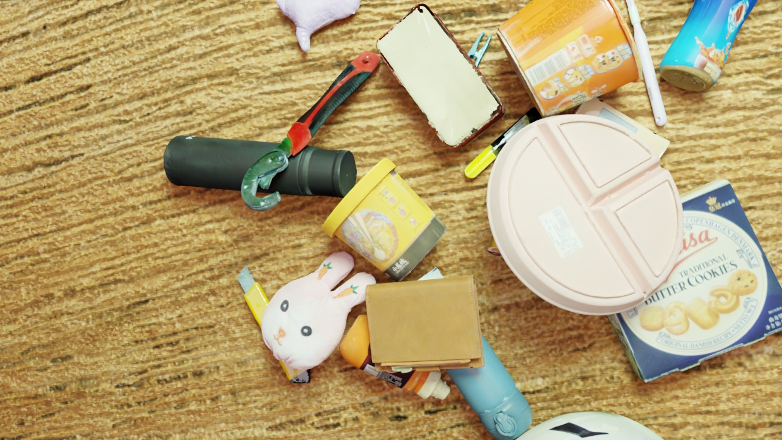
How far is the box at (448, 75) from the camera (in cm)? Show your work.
Opposite edges: (397, 22), (480, 133)
True size across the view ~ 17.0 cm
Apparent size = sqrt((480 - 397)**2 + (133 - 22)**2) = 139 px
Focal length ~ 560 px
Distance from the camera = focal length * true size / apparent size = 560 * 17.0 / 139 = 68.5 cm
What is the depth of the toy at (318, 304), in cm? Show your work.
Opposite edges: (348, 254), (277, 359)
True size across the view ~ 16.3 cm
Apparent size = sqrt((348 - 277)**2 + (359 - 254)**2) = 127 px
Distance from the camera = focal length * true size / apparent size = 560 * 16.3 / 127 = 71.9 cm
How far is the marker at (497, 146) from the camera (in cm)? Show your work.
Opposite edges: (465, 176), (537, 111)
True size across the view ~ 12.3 cm
Apparent size = sqrt((537 - 465)**2 + (176 - 111)**2) = 97 px
Distance from the camera = focal length * true size / apparent size = 560 * 12.3 / 97 = 71.0 cm
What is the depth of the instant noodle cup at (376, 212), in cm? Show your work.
Opposite edges: (350, 189), (425, 257)
True size across the view ~ 12.3 cm
Apparent size = sqrt((425 - 350)**2 + (257 - 189)**2) = 101 px
Distance from the camera = focal length * true size / apparent size = 560 * 12.3 / 101 = 68.2 cm
